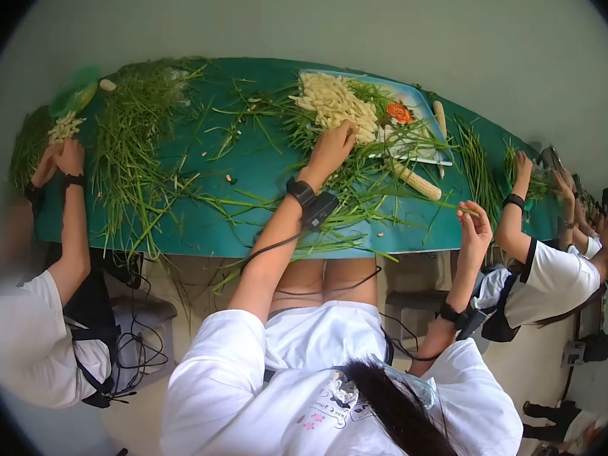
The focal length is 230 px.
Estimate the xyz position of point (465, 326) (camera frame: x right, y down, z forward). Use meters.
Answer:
(0.287, 0.180, 0.316)

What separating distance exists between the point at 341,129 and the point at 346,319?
16.06 inches

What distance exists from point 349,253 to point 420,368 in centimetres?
28.6

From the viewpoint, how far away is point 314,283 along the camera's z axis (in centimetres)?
59.5

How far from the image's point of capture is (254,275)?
352 millimetres

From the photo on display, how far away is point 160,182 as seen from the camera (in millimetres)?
422

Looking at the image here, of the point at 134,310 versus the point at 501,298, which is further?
the point at 134,310

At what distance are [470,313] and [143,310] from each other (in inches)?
39.62

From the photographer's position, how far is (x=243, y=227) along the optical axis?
0.428 meters

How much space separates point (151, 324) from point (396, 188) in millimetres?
975

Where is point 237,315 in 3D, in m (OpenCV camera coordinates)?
(-0.085, 0.111, 0.272)

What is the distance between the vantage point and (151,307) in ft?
2.488

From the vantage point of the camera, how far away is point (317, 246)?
1.464ft

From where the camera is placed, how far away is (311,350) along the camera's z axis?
426mm

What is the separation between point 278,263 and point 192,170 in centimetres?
27.1

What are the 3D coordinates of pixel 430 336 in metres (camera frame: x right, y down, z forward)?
(0.248, 0.216, 0.375)

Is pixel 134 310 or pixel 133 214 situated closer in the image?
pixel 133 214

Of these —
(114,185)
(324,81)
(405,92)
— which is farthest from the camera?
(405,92)

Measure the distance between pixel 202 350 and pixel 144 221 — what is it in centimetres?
31.7

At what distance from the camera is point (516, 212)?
16.09 inches

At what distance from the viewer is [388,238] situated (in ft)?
1.591

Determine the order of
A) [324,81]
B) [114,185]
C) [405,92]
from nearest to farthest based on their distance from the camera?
1. [114,185]
2. [324,81]
3. [405,92]
